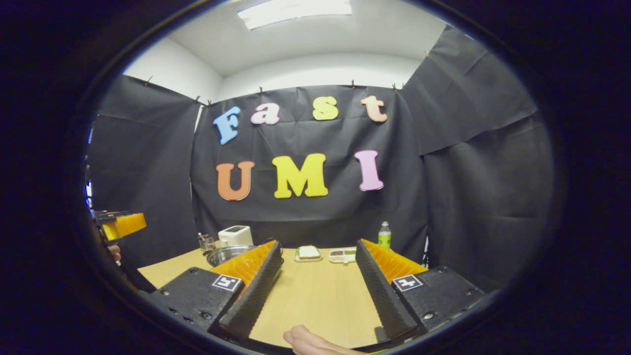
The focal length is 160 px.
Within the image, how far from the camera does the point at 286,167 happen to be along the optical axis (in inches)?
41.95

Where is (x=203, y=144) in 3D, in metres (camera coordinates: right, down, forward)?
(-0.902, -0.332, 1.003)

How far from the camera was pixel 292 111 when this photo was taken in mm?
1131

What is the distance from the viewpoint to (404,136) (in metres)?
1.032

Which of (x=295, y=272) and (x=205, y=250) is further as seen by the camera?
(x=205, y=250)

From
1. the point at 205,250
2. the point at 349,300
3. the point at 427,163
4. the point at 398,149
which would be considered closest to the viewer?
the point at 349,300

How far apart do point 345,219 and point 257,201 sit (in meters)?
0.611

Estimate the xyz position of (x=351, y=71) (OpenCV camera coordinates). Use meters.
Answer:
(0.448, -1.622, 1.553)

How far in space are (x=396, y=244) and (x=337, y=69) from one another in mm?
2279

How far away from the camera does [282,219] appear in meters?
1.019

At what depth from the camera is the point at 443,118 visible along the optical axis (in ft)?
2.206

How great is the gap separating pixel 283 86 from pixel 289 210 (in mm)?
1302

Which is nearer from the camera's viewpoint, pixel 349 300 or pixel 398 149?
pixel 349 300

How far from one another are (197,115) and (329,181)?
4.244ft

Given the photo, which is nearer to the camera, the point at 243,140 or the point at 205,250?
the point at 205,250

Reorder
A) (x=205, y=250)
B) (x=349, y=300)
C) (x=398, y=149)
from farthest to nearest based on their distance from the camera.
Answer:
(x=398, y=149), (x=205, y=250), (x=349, y=300)

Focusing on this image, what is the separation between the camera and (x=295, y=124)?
1107mm

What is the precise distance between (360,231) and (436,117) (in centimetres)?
102.9

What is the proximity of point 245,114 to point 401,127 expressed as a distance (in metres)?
1.249

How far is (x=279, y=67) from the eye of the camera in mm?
1634

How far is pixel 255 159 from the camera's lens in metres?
1.065

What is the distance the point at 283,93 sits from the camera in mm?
1165

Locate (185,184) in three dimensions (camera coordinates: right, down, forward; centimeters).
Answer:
(-98.4, 2.8, 88.9)
